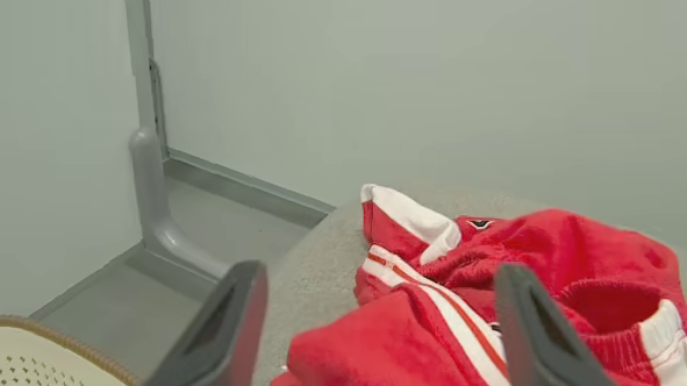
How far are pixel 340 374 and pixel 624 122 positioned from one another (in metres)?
0.63

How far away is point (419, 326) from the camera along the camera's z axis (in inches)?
8.10

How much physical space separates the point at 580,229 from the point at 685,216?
531 millimetres

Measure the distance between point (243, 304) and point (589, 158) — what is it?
0.73 m

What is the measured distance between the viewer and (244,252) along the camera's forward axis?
915 mm

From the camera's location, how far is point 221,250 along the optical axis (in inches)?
35.86

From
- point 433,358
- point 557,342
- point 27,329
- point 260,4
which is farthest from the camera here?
point 260,4

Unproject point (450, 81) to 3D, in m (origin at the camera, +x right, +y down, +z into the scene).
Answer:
(0.143, -0.148, 0.777)

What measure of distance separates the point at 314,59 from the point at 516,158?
32.2 cm

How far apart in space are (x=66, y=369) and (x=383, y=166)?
50.7cm

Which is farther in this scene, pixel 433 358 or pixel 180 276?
pixel 180 276

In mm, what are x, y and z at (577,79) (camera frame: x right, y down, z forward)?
(286, -138, 705)

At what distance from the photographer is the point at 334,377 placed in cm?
19.3

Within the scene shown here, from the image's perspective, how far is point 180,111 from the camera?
100.8cm

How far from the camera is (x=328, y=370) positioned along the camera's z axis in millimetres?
194

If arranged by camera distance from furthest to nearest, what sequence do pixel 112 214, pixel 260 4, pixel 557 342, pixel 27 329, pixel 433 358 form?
pixel 260 4 → pixel 112 214 → pixel 27 329 → pixel 433 358 → pixel 557 342

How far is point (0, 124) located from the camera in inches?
22.14

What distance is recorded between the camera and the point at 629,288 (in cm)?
25.2

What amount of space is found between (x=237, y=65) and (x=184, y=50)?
0.337 ft

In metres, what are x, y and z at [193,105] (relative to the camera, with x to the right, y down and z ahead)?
(-0.253, -0.146, 0.988)

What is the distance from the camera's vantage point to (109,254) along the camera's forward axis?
2.522 feet

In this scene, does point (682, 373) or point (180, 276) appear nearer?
point (682, 373)

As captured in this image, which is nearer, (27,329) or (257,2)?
(27,329)
